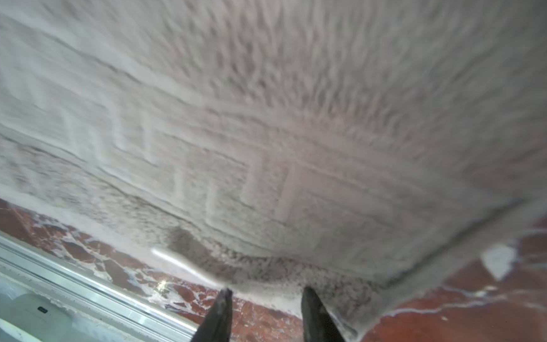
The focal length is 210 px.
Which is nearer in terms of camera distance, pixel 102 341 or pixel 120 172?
pixel 120 172

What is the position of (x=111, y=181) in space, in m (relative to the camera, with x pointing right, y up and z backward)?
(-0.067, -0.004, -0.085)

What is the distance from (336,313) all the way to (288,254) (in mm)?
43

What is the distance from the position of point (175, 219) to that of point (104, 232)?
5.5cm

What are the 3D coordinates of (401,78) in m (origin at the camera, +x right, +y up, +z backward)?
(0.032, 0.022, -0.055)

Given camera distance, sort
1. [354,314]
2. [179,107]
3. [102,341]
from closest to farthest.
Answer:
[179,107] < [354,314] < [102,341]

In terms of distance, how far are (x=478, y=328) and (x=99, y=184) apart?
0.17 meters

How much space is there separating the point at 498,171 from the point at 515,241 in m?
0.03

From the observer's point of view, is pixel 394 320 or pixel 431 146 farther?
pixel 394 320

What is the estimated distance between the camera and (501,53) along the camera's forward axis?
0.05 meters

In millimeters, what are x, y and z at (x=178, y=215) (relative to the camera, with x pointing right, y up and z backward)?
(-41, -18, -89)

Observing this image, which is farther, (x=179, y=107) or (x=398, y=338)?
(x=398, y=338)

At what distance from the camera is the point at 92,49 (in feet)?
0.20

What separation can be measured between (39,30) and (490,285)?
0.566 ft

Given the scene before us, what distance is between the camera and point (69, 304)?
0.631 feet

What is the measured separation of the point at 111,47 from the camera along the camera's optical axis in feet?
0.19

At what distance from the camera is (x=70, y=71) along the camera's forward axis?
0.07 meters

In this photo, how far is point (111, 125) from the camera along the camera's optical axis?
0.07 m

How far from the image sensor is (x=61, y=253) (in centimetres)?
15.1

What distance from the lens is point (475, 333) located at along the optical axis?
9.7 centimetres

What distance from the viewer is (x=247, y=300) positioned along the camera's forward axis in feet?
0.40

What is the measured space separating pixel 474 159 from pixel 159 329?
23.5 cm

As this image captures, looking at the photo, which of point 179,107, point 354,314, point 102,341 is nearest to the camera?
point 179,107
